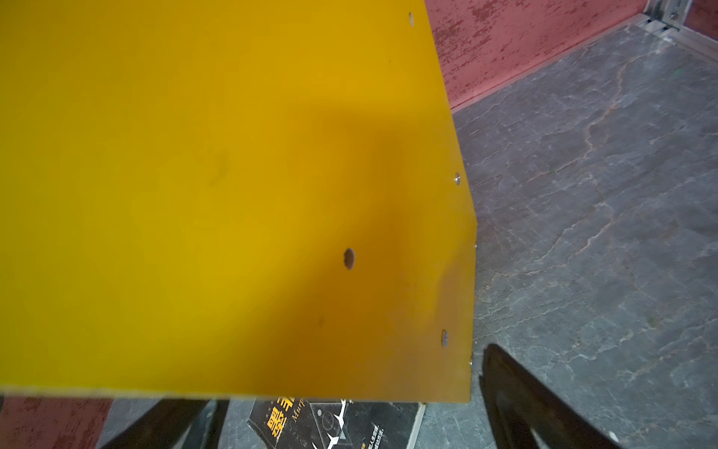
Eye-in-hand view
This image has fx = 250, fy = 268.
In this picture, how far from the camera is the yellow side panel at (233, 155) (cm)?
4.8
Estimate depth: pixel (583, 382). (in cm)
22.8
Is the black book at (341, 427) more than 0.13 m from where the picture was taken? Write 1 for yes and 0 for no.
1
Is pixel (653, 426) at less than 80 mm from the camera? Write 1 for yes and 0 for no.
0
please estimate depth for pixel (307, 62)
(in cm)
6.6
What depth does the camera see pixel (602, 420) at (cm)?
21.3
